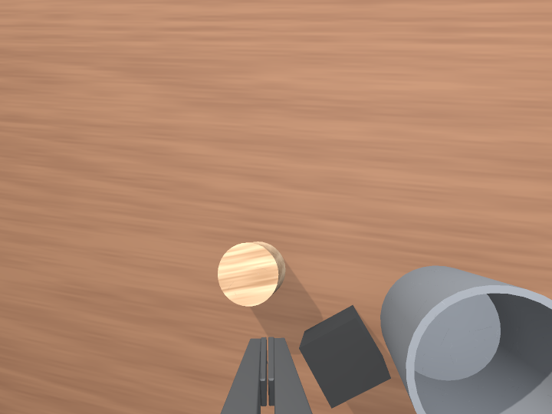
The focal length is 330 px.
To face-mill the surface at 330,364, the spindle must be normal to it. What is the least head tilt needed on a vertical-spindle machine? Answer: about 0 deg
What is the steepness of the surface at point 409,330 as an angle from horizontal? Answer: about 90 deg
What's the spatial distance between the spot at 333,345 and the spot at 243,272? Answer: about 0.064 m
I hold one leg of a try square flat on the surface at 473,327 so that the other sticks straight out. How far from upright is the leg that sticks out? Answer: about 0 deg
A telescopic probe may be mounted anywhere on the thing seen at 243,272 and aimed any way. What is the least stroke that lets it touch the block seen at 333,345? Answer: about 0.031 m
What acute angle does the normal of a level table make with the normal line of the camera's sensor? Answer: about 11 deg
